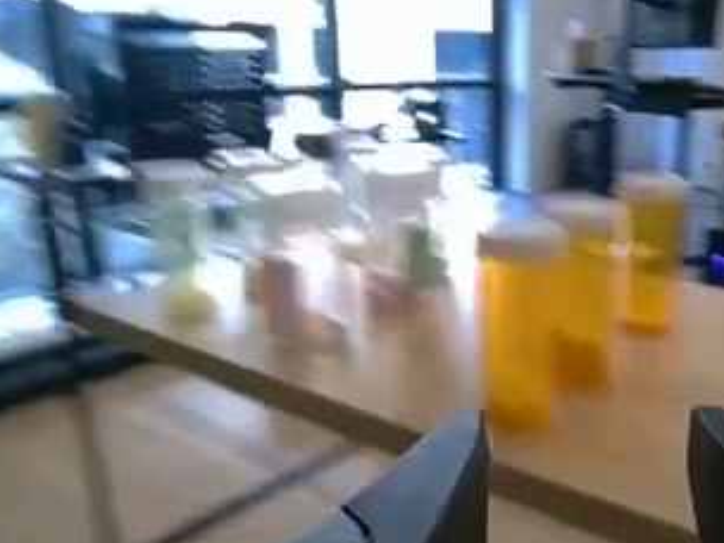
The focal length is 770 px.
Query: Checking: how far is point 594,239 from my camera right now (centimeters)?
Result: 23.6 centimeters
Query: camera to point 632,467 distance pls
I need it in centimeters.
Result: 20.1 centimeters
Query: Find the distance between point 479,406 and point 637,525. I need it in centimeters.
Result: 7.5 centimeters
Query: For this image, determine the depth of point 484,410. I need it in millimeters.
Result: 241 millimeters
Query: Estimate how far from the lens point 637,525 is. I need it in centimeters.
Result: 18.1 centimeters
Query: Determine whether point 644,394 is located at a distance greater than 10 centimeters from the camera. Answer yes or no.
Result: Yes
